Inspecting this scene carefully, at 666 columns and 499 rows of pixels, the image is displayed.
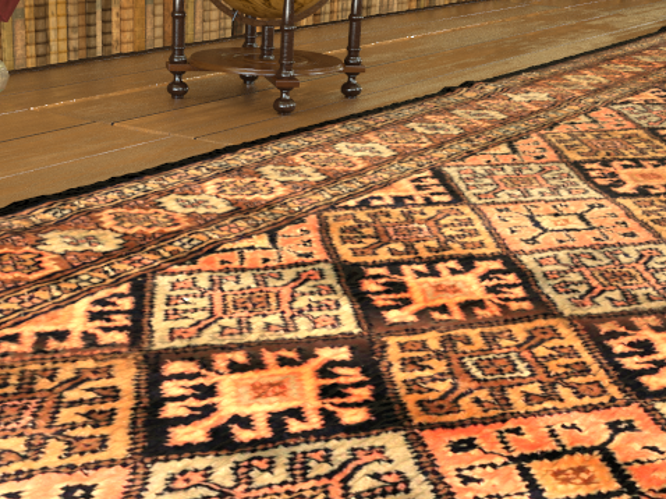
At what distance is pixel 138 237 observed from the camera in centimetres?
469

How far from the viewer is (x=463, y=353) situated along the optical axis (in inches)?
147

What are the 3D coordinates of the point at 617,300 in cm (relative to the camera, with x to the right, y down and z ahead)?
(97, 18, 429)

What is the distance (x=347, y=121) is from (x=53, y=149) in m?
1.74

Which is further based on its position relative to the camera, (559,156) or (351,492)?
(559,156)

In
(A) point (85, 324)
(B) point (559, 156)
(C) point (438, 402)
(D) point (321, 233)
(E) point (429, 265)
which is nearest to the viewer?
(C) point (438, 402)

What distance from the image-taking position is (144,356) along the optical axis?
354 centimetres

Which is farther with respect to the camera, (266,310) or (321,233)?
(321,233)

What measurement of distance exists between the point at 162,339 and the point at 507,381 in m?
1.03

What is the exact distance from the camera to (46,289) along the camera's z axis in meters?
4.05

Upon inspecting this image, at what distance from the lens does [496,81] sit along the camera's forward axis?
8.78 meters

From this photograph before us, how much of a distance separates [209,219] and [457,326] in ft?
4.67

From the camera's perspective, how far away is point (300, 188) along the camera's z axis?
5554 millimetres

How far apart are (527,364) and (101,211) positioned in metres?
2.08

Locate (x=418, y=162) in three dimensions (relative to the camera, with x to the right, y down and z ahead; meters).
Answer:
(0.42, -0.42, 6.19)

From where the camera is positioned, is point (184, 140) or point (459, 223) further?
point (184, 140)

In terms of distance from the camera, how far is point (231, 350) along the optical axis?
3.64 metres

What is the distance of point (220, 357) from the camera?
3.57 metres

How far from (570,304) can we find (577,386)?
739mm

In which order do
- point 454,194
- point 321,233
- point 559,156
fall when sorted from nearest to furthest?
point 321,233 → point 454,194 → point 559,156

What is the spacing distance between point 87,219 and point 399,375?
6.09 feet

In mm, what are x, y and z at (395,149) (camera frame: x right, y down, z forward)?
(314, -503, 6450)

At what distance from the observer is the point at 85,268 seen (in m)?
4.30
